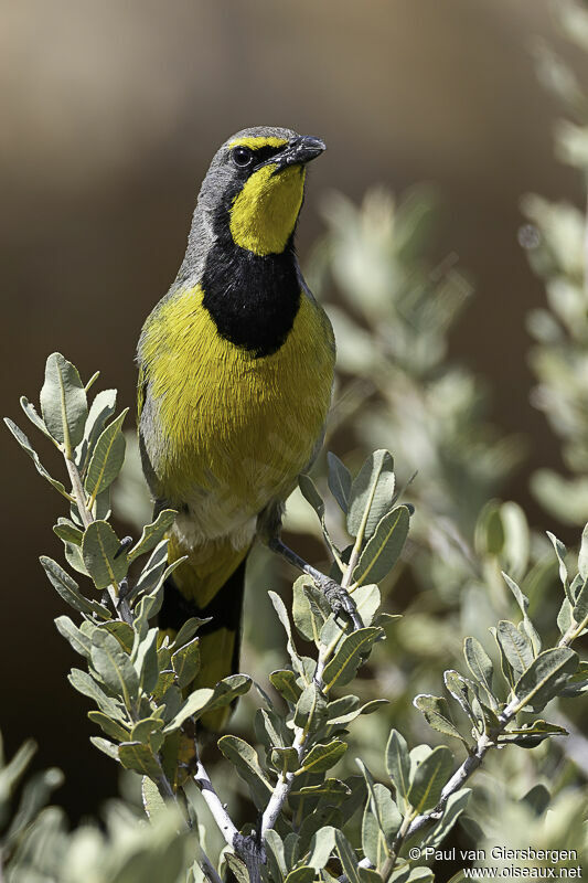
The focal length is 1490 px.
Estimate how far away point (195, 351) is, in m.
0.48
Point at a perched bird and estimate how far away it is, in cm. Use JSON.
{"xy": [235, 382], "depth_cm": 46.9}
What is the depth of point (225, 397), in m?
0.47
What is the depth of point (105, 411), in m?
0.36
